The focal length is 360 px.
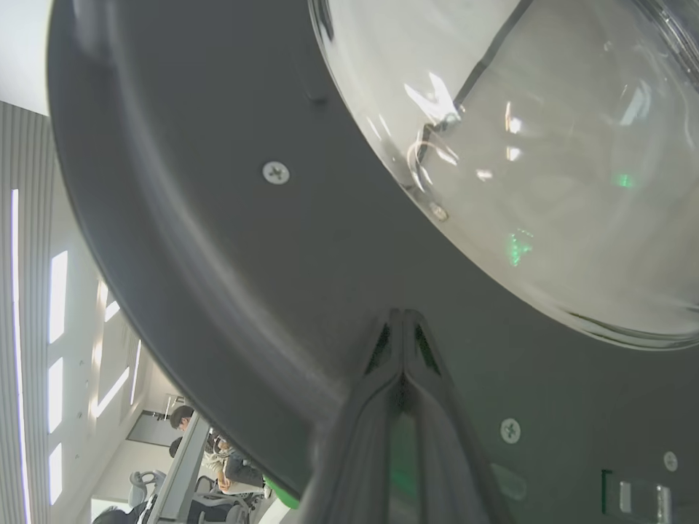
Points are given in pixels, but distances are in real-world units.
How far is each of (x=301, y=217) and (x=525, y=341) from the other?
0.082 m

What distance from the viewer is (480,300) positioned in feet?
0.378

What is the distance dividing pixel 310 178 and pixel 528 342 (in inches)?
3.45

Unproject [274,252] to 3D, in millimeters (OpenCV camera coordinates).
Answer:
(-20, -2, 101)

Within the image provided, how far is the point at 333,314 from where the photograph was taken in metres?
0.098

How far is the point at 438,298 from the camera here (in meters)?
0.110

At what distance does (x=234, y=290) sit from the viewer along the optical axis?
9.5 centimetres

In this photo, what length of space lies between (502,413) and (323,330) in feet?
0.192

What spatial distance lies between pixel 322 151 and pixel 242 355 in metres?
0.064

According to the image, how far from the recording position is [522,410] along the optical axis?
10.3 cm

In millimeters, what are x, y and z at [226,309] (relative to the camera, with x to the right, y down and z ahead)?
(-31, 12, 95)

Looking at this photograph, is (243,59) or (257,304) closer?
(257,304)

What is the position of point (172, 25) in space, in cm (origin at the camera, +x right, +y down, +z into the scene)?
(-5.2, -7.0, 11.1)

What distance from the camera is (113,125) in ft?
0.332

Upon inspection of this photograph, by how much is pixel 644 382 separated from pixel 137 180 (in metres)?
0.174

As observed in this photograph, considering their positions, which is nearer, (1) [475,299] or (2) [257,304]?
(2) [257,304]

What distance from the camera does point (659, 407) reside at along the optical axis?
0.114 metres

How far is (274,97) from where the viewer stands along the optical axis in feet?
0.377

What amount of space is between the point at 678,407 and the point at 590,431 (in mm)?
46

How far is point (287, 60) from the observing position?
0.119 metres

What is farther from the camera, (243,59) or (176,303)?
(243,59)
